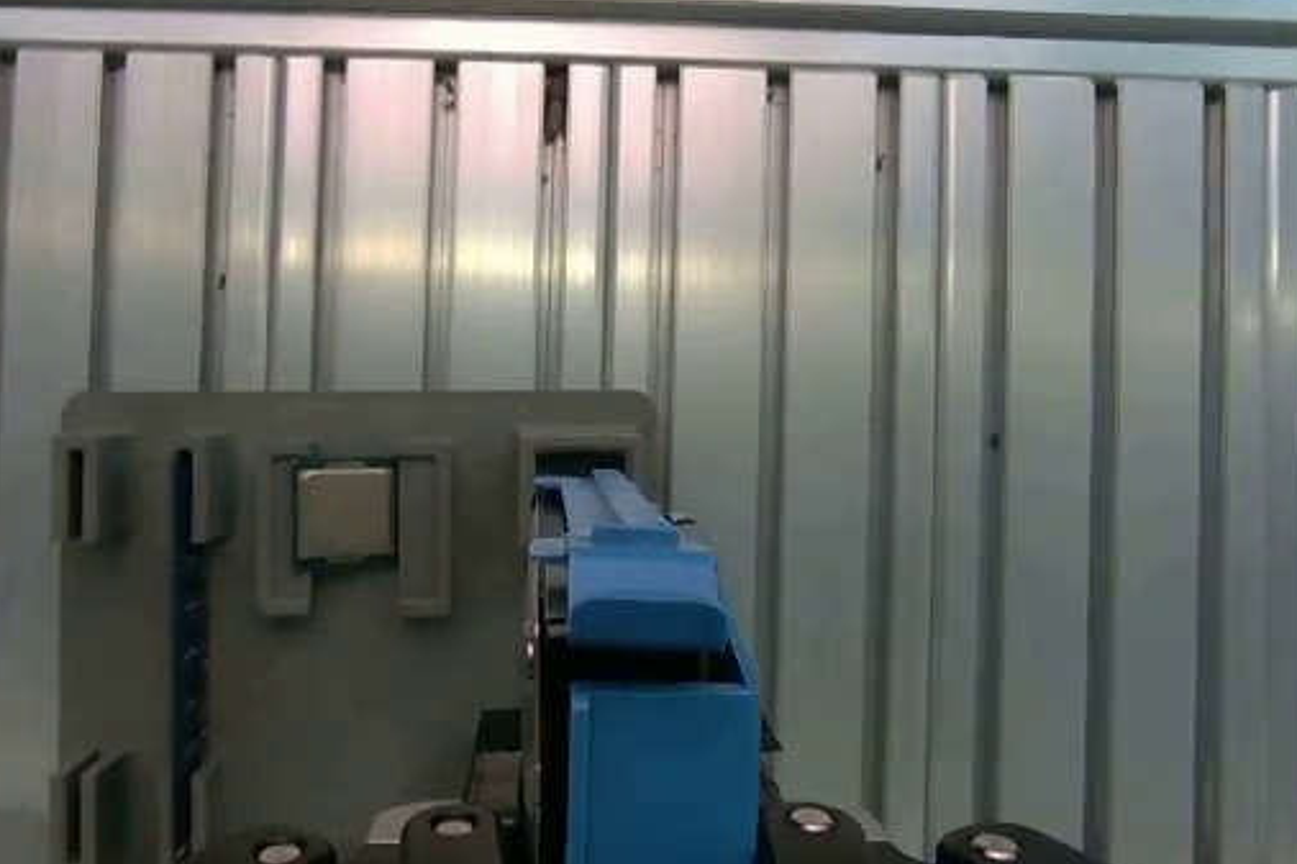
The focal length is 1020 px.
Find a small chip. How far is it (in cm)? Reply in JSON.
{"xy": [344, 508], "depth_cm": 34.3}
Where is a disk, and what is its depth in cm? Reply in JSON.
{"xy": [644, 721], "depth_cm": 11.1}
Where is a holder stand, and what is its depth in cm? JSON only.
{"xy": [147, 711], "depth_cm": 34.9}
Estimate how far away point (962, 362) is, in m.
0.36
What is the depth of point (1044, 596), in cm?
36.1
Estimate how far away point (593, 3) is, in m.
0.37
